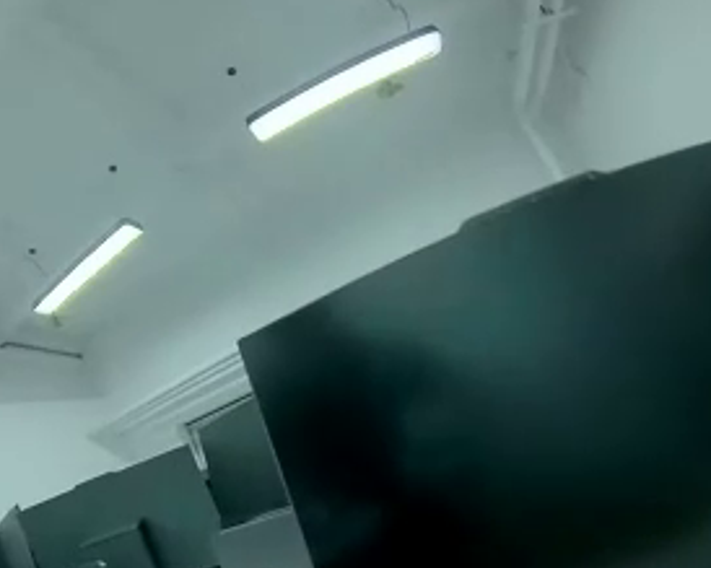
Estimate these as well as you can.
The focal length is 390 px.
Based on this photo, what's the distance between the point at x=356, y=226 and the point at x=354, y=260 in millimeters? Tell me briefly. 289 millimeters
Is the point at x=354, y=260 in excess of 6000 millimeters from the lens? no
Compare the point at x=582, y=260 with the point at x=221, y=97: which one is closer to the camera? Answer in a sentence. Pretty sure it's the point at x=582, y=260.
Let me know whether the point at x=361, y=400 is farther from the camera than 100 millimeters. yes
Depth estimate for the point at x=561, y=494, please. (in millimeters) Tell me briefly. 237 millimeters, roughly.
